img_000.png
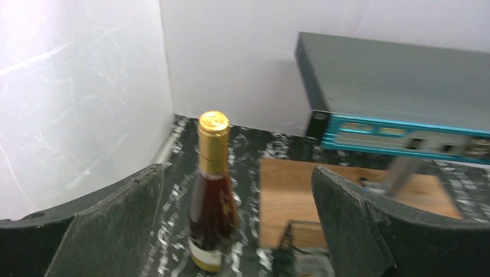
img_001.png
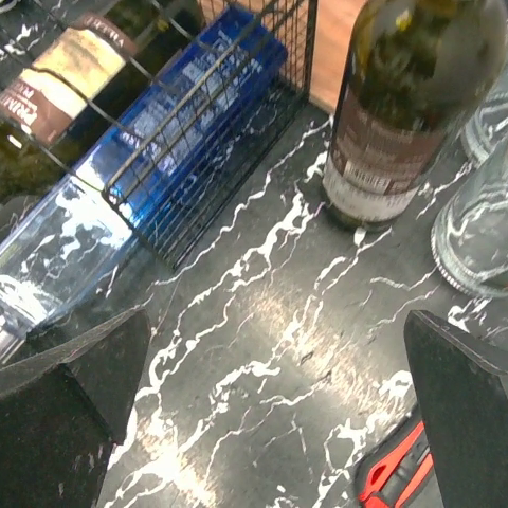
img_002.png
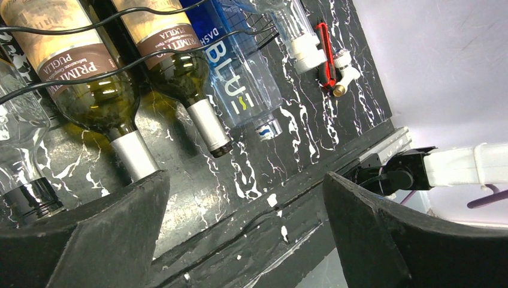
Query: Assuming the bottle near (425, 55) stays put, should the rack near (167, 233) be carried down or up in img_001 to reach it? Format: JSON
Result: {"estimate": "up"}
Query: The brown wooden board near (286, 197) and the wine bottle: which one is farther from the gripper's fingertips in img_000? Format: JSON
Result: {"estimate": "brown wooden board"}
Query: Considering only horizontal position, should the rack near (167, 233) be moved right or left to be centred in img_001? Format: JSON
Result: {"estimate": "right"}
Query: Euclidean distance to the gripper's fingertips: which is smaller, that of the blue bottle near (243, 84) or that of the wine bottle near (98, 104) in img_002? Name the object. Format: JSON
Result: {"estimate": "wine bottle"}
